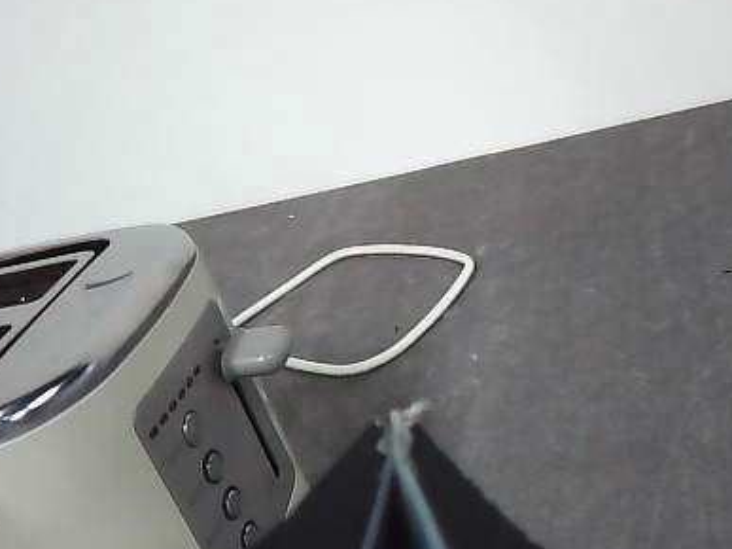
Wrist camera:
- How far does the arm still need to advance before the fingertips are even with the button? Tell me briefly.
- 0.181m ahead.
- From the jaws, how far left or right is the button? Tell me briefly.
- Probably 0.086m left.
